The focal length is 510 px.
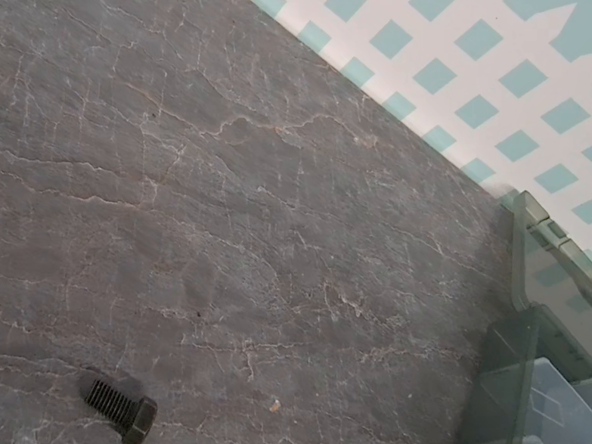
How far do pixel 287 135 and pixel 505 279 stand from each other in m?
0.261

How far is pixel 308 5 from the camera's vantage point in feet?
1.752

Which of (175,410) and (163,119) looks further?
(163,119)

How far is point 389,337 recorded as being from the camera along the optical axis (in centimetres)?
40.7

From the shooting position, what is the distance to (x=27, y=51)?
11.77 inches

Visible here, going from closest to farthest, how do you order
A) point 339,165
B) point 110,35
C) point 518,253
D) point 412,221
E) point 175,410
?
point 175,410 → point 110,35 → point 339,165 → point 412,221 → point 518,253

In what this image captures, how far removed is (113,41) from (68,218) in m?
0.147

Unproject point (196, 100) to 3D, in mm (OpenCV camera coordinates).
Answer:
(-78, -88, 383)

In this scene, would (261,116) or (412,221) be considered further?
(412,221)

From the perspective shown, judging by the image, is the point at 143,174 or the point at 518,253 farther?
the point at 518,253

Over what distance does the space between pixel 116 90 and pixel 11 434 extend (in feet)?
0.714

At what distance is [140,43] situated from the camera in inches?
14.57

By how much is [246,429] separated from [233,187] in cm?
15.4

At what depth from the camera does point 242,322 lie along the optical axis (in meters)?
0.324

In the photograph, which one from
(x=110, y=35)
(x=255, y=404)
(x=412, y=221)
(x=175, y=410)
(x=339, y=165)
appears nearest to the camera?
(x=175, y=410)

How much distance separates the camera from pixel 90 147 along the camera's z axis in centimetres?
30.2

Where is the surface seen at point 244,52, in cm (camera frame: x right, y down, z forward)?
(-4.8, -14.1, 44.8)

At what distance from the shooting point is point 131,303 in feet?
0.910

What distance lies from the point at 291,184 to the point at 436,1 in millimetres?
240

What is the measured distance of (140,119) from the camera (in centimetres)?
33.8

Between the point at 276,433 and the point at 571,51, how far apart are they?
1.441ft

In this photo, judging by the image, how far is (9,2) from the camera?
1.002 feet

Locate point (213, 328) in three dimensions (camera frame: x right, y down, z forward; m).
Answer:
(-0.052, 0.060, 0.307)
